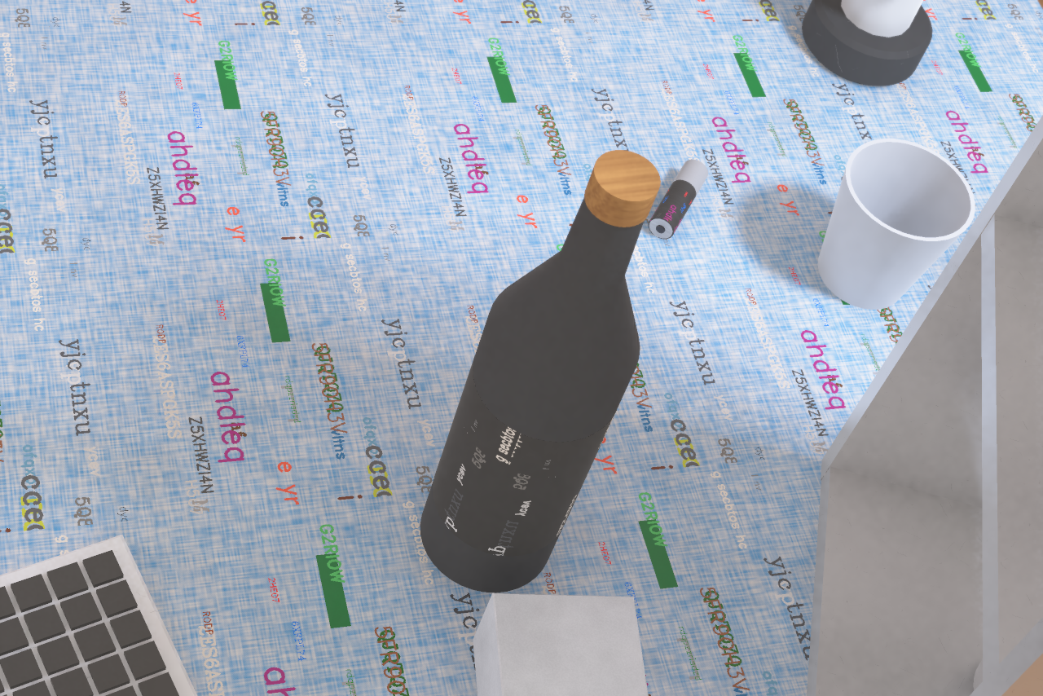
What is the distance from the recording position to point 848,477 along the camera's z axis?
3.459 ft

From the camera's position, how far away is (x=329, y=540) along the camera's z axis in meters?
0.967

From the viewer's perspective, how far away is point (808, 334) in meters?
1.139

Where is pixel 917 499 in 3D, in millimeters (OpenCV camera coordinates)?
(239, 91, 1056)

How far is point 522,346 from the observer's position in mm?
821

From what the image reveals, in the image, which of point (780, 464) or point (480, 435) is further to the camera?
point (780, 464)

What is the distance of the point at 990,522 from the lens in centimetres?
76.8

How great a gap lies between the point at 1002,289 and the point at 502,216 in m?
0.388

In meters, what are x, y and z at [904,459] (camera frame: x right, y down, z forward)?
(0.227, 0.066, 1.040)

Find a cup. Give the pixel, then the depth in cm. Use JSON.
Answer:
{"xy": [903, 203], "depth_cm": 117.0}

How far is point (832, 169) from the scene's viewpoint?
1.240 m

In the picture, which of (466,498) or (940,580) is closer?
(466,498)

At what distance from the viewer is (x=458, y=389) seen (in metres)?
1.050

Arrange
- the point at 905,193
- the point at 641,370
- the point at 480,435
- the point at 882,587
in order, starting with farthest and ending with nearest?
1. the point at 905,193
2. the point at 641,370
3. the point at 882,587
4. the point at 480,435

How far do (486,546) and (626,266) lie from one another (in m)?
0.210

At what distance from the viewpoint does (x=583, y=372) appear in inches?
32.28

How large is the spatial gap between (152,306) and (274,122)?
0.175 m

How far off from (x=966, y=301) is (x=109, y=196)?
517 millimetres
